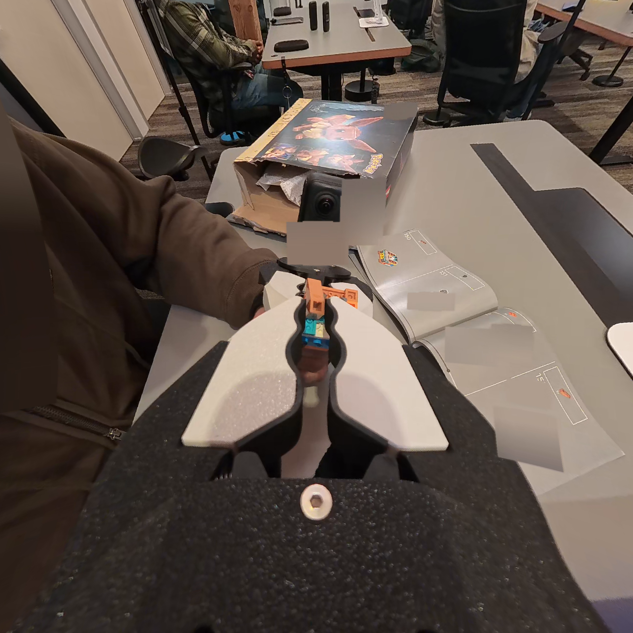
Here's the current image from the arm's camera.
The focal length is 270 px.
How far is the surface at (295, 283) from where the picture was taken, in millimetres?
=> 205 mm
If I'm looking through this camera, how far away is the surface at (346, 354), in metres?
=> 0.09 m
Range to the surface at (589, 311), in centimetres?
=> 34 cm
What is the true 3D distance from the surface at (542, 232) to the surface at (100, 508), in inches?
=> 22 in
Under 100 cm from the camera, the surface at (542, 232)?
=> Yes
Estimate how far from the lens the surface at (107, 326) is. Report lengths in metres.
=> 0.29 m
